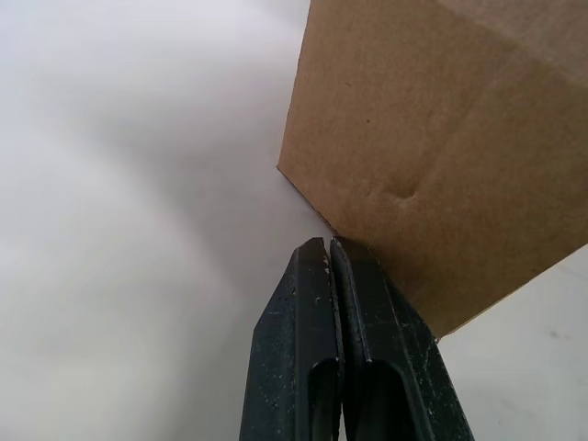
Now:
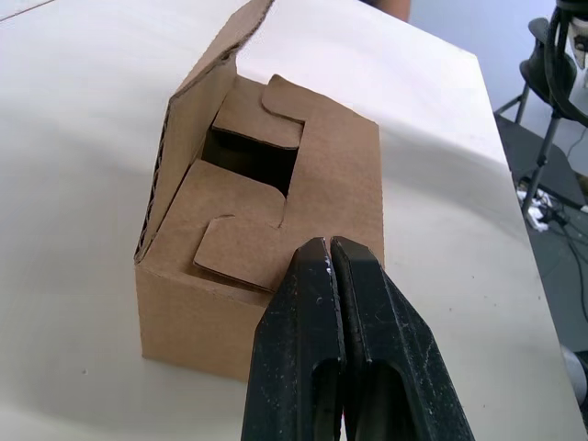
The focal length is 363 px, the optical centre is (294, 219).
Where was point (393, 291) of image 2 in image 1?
on the gripper
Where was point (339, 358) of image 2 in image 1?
on the gripper
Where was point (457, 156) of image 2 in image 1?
out of view
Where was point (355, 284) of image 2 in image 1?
on the gripper
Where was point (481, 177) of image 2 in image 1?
out of view
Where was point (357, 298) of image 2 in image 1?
on the gripper
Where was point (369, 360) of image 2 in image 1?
on the gripper
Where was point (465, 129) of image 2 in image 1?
out of view
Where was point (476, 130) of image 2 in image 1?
out of view
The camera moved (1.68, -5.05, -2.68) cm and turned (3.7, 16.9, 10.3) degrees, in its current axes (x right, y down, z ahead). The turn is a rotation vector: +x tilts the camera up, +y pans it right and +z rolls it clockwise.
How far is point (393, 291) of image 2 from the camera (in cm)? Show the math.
Same point in image 1: it moves with the camera, so can't triangulate
Depth ≈ 7.0 cm
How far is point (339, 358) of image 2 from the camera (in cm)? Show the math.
Same point in image 1: it moves with the camera, so can't triangulate
Depth ≈ 5.6 cm
